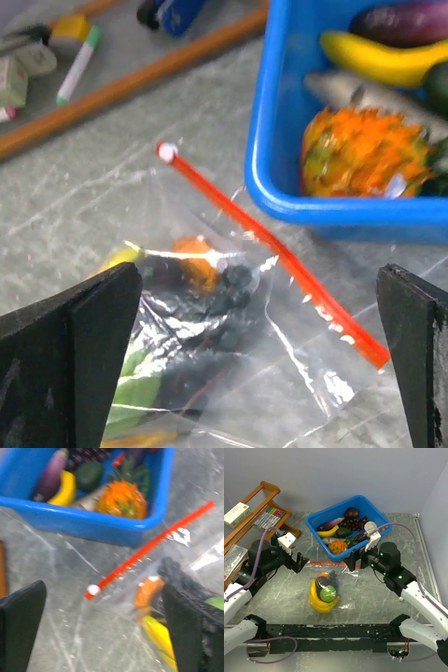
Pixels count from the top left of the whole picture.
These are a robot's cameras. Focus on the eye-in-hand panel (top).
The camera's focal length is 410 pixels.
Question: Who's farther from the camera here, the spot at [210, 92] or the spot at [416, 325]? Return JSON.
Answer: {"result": "spot at [210, 92]"}

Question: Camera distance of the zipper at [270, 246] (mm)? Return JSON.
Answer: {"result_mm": 301}

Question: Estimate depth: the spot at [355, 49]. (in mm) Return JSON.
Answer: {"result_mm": 405}

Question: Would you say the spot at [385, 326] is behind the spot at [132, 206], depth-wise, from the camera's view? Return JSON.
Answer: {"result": false}

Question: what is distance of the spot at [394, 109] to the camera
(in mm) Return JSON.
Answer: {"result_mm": 359}

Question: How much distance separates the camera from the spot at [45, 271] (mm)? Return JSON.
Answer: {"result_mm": 460}

